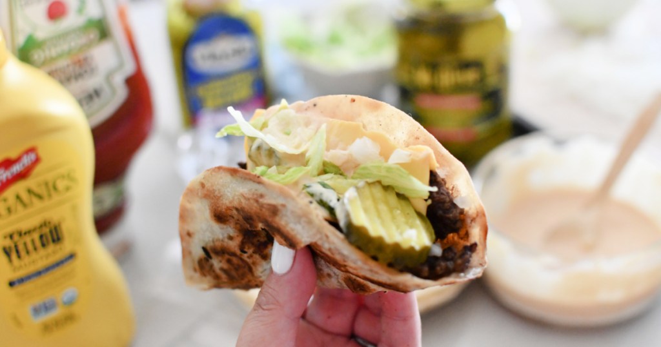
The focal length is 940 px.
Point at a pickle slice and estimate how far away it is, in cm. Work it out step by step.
Position in the image: (385, 225)
Opposite edges: (342, 196), (427, 255)
Apparent size = √((427 − 342)² + (255 − 196)²) = 103 px
True size ≈ 5.0 cm
Depth = focal length × true size / apparent size = 940 × 5.0 / 103 = 45.6 cm
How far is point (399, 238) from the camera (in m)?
0.453
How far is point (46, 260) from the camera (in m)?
0.591
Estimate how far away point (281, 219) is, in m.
0.458
